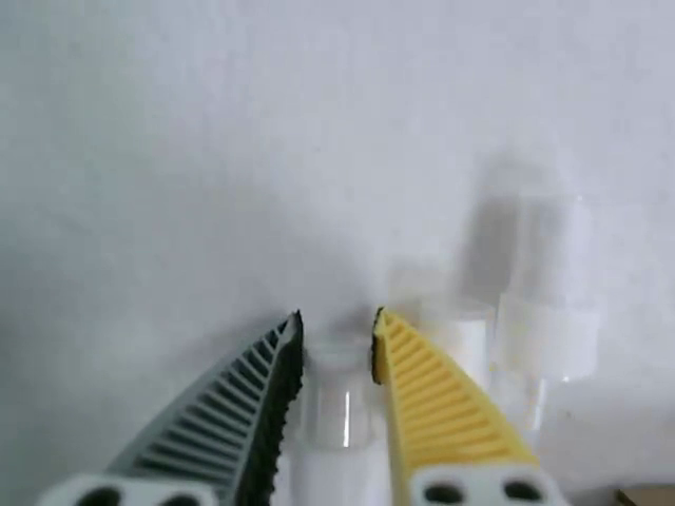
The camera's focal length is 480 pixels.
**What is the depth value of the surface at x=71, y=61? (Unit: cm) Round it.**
Roughly 13 centimetres from the viewpoint.

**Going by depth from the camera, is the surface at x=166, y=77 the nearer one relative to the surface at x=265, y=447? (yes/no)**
no

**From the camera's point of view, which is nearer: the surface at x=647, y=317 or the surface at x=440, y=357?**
I'd say the surface at x=440, y=357.

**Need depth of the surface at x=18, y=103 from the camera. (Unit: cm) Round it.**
About 13 centimetres.

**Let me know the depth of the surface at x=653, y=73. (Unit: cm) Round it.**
It's roughly 13 centimetres from the lens.

